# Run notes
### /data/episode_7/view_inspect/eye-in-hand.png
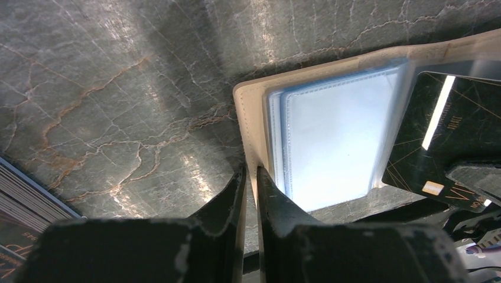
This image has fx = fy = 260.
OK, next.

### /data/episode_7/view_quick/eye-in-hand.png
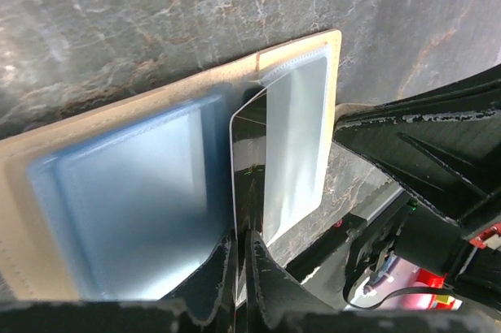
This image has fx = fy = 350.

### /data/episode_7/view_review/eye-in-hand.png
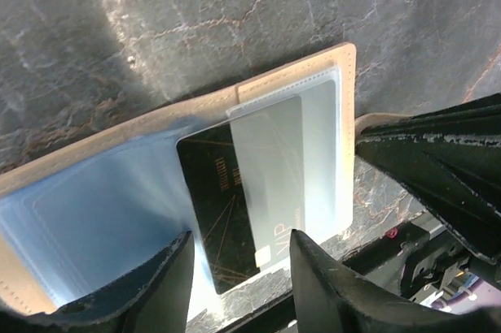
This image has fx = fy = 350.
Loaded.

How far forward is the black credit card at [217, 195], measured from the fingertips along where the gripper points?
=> 1.0 cm
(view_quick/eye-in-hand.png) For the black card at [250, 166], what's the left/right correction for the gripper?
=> 0.4 cm right
